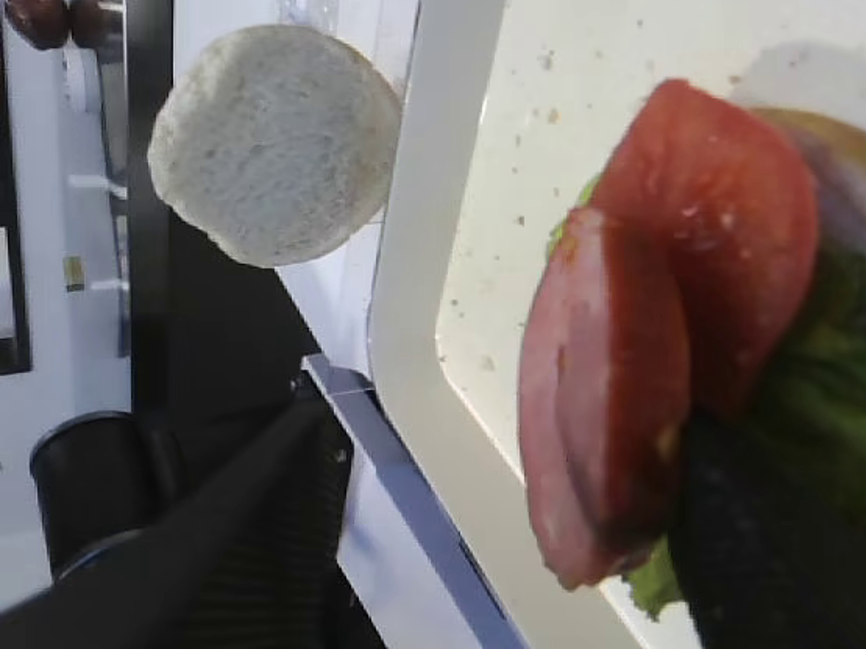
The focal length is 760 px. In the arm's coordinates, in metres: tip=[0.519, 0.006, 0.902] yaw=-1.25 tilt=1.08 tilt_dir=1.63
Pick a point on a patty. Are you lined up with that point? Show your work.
Patty: at (601, 386)
Spot straight below the gripper: (547, 451)
Error right in the picture ≈ 0.014 m
Error up in the picture ≈ 0.016 m
Picture right, in the arm's axes = (cos(yaw), sin(yaw)) = (cos(-1.25), sin(-1.25)) = (0.315, -0.949)
Picture up, in the arm's axes = (-sin(yaw), cos(yaw)) = (0.949, 0.315)
Move = error right · picture right + error up · picture up = 0.014 · (0.315, -0.949) + 0.016 · (0.949, 0.315) = (0.020, -0.008) m
Target = tip + move = (0.519, 0.006) + (0.020, -0.008) = (0.539, -0.002) m
Length of the move = √(0.020² + (-0.008)²) = 0.022 m
Lined up (within 0.02 m)? 0.022 ≥ 0.02, so no
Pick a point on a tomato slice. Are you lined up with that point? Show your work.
Tomato slice: at (734, 212)
Spot straight below the gripper: (547, 451)
Error right in the picture ≈ 0.007 m
Error up in the picture ≈ 0.039 m
Picture right, in the arm's axes = (cos(yaw), sin(yaw)) = (cos(-1.25), sin(-1.25)) = (0.315, -0.949)
Picture up, in the arm's axes = (-sin(yaw), cos(yaw)) = (0.949, 0.315)
Move = error right · picture right + error up · picture up = 0.007 · (0.315, -0.949) + 0.039 · (0.949, 0.315) = (0.039, 0.006) m
Target = tip + move = (0.519, 0.006) + (0.039, 0.006) = (0.558, 0.012) m
Length of the move = √(0.039² + 0.006²) = 0.039 m
Lined up (within 0.02 m)? 0.039 ≥ 0.02, so no
